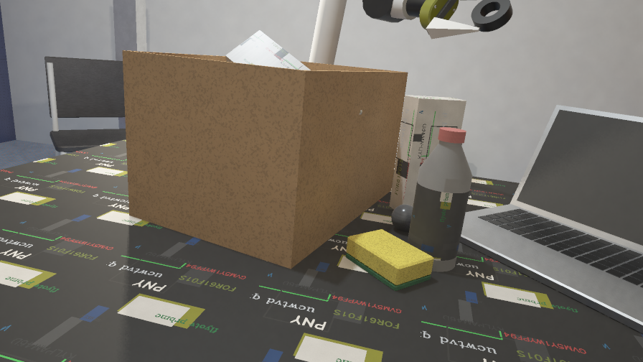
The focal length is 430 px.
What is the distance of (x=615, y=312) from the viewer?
44.1 centimetres

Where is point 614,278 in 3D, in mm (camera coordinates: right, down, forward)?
(351, 116, 511)

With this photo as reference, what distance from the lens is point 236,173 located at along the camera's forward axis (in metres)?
0.49

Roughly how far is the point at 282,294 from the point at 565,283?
323 mm

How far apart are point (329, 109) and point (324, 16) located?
18.71 inches

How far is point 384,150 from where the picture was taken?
2.371 ft

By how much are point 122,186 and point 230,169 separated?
30.6 cm

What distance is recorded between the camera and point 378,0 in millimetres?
856

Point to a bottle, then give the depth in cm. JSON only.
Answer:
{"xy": [441, 200], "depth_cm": 48.8}

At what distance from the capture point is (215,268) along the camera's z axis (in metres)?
0.47

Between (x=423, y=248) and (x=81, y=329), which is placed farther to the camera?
(x=423, y=248)

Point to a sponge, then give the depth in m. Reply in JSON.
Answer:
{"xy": [389, 258], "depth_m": 0.470}

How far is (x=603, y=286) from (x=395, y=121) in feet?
1.29

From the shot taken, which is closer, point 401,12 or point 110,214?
point 110,214

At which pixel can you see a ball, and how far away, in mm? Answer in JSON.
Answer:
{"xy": [402, 217], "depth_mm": 604}

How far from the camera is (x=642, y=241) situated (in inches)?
23.61

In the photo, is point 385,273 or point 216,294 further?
point 385,273

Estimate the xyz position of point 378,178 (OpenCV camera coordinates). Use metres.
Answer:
(0.097, -0.004, 0.726)

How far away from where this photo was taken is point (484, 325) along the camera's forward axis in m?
0.41

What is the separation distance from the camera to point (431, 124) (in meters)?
0.66
